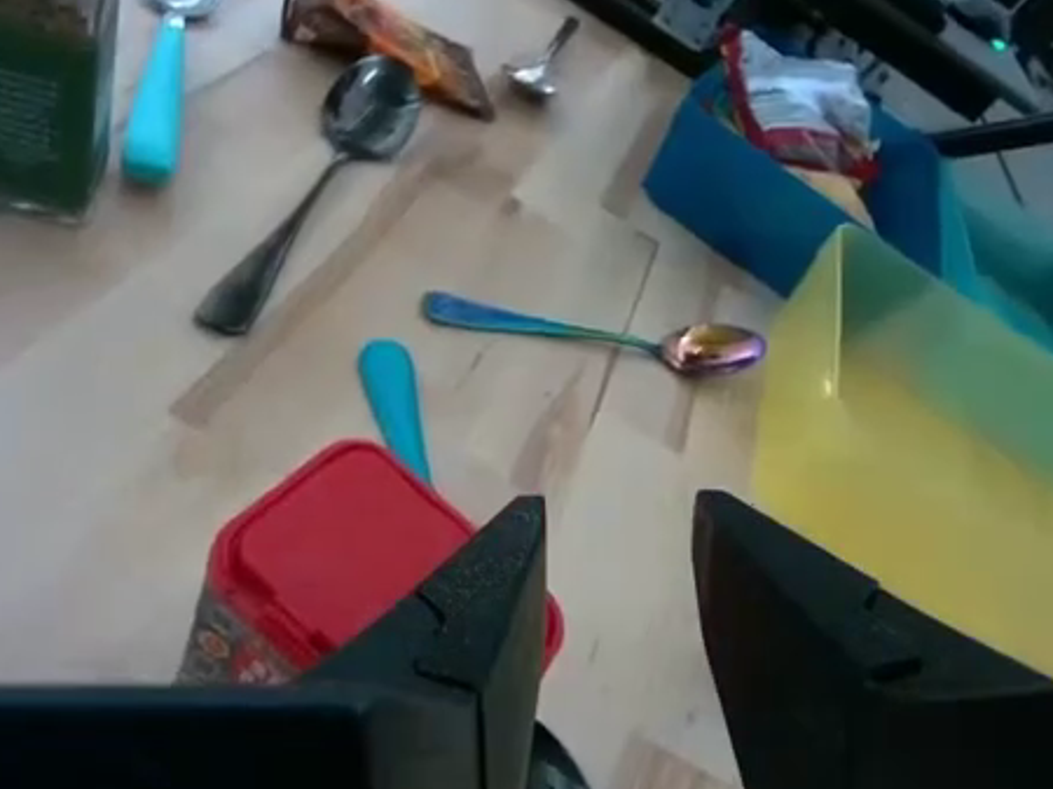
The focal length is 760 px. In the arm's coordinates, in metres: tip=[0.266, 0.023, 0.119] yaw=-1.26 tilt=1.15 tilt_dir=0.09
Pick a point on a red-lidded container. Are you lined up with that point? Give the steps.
Red-lidded container: pixel (335, 546)
Going straight down, the gripper lands at: (366, 781)
Error right in the picture ≈ -0.032 m
Error up in the picture ≈ 0.018 m
Picture right, in the arm's axes = (cos(yaw), sin(yaw)) = (cos(-1.26), sin(-1.26)) = (0.306, -0.952)
Picture up, in the arm's axes = (-sin(yaw), cos(yaw)) = (0.952, 0.306)
Move = error right * picture right + error up * picture up = -0.032 * (0.306, -0.952) + 0.018 * (0.952, 0.306) = (0.007, 0.036) m
Target = tip + move = (0.266, 0.023) + (0.007, 0.036) = (0.273, 0.059) m
Distance to move = sqrt(0.007^2 + 0.036^2) = 0.037 m
Lined up (within 0.02 m)? 0.037 >= 0.02, so no
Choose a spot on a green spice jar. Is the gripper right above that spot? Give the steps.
Green spice jar: pixel (22, 17)
Going straight down, the gripper lands at: (366, 781)
Error right in the picture ≈ -0.148 m
Error up in the picture ≈ 0.159 m
Picture right, in the arm's axes = (cos(yaw), sin(yaw)) = (cos(-1.26), sin(-1.26)) = (0.306, -0.952)
Picture up, in the arm's axes = (-sin(yaw), cos(yaw)) = (0.952, 0.306)
Move = error right * picture right + error up * picture up = -0.148 * (0.306, -0.952) + 0.159 * (0.952, 0.306) = (0.106, 0.190) m
Target = tip + move = (0.266, 0.023) + (0.106, 0.190) = (0.372, 0.213) m
Distance to move = sqrt(0.106^2 + 0.190^2) = 0.218 m
Lined up (within 0.02 m)? 0.218 >= 0.02, so no
